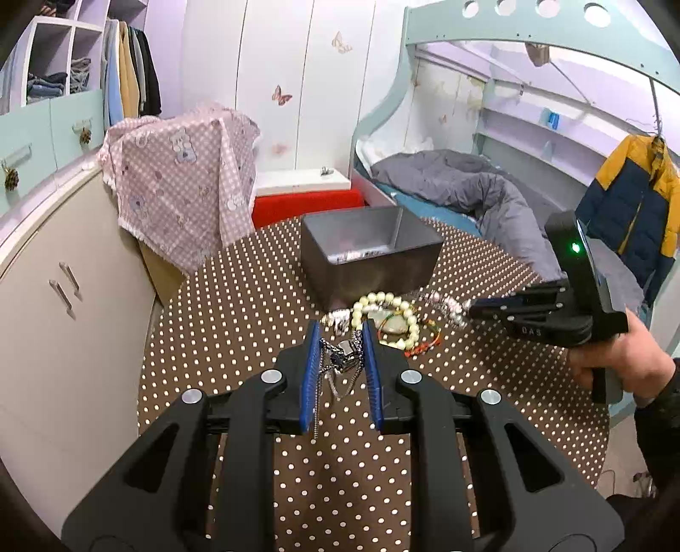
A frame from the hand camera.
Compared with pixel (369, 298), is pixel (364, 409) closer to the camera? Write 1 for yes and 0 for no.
1
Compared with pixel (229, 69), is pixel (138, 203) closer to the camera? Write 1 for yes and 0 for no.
1
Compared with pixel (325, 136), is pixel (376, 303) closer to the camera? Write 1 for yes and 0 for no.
1
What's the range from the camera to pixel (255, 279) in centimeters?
About 29.9 centimetres.
